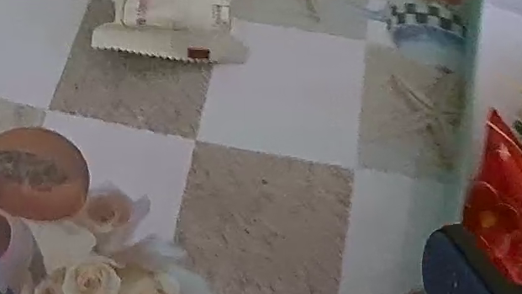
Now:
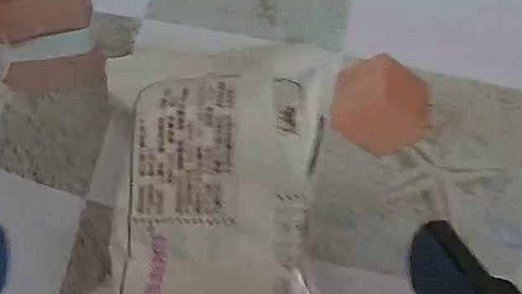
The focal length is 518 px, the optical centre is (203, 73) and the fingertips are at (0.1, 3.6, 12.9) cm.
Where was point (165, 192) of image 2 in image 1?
out of view
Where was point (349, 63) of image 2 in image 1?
out of view
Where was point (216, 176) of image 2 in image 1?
out of view
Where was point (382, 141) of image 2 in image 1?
out of view
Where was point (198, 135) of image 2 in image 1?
out of view
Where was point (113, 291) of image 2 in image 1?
[115, 19]
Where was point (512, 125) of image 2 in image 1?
out of view
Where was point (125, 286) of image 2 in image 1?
[124, 14]
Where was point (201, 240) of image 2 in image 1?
out of view
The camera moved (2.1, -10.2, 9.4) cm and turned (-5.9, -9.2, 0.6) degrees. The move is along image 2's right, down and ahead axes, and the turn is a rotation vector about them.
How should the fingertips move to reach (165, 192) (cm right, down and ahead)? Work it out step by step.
In image 1: out of view, so can't triangulate
Depth by eye: about 13.2 cm
Right of the camera = (x - centre x) * depth / focal length = (165 - 203) * 13.2 / 518 = -1.0 cm
Down from the camera = (y - centre y) * depth / focal length = (192 - 73) * 13.2 / 518 = 3.0 cm
From the fingertips = (right, down, depth) - fingertips = (-1.0, 3.0, 13.2) - (0.1, 3.6, 12.9) = (-1.1, -0.6, 0.3) cm
Between the fingers? yes
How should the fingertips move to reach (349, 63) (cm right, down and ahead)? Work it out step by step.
In image 1: out of view, so can't triangulate
Depth by eye: about 15.5 cm
Right of the camera = (x - centre x) * depth / focal length = (349 - 203) * 15.5 / 518 = 4.4 cm
Down from the camera = (y - centre y) * depth / focal length = (63 - 73) * 15.5 / 518 = -0.3 cm
From the fingertips = (right, down, depth) - fingertips = (4.4, -0.3, 15.5) - (0.1, 3.6, 12.9) = (4.3, -3.9, 2.6) cm
Between the fingers? no
